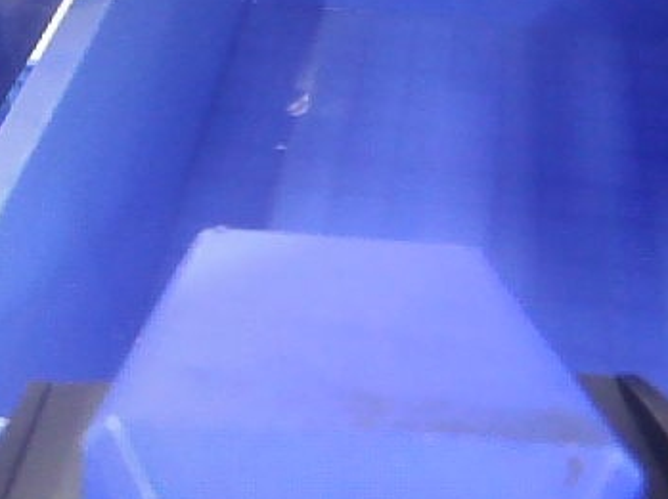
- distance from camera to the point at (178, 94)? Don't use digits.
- Fifty-four centimetres
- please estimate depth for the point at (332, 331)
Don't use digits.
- Nine centimetres
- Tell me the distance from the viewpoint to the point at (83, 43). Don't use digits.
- Forty centimetres
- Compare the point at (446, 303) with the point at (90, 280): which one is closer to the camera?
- The point at (446, 303)
